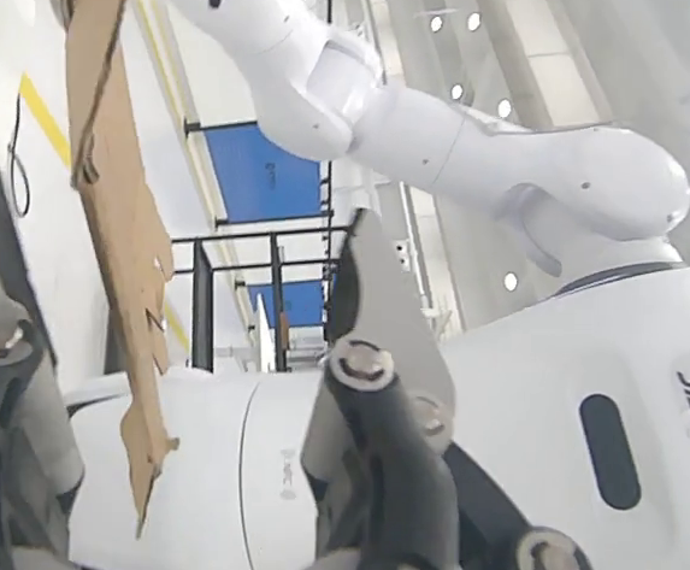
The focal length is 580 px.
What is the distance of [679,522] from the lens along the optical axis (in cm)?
38.7

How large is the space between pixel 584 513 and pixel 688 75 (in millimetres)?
5398

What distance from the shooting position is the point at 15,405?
76mm

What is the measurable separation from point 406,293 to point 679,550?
354mm

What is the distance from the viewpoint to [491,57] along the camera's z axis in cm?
620.1

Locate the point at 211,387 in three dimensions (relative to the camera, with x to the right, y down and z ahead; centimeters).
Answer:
(-12.2, 9.6, 53.5)

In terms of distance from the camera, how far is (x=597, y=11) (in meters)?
5.32

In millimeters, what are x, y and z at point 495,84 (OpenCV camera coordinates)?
(1522, -2039, 6207)

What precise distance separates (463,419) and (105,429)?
310 mm

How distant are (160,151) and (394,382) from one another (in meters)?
3.67

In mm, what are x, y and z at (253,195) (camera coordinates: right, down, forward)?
(-734, -727, 4712)

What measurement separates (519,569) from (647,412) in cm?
37.2

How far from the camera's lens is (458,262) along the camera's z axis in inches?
227.25

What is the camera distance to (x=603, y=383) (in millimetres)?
435

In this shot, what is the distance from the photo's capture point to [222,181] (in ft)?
15.09

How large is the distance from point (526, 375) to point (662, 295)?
0.360 feet

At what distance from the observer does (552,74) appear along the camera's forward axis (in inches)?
217.52

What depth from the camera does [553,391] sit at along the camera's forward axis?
44.8 cm
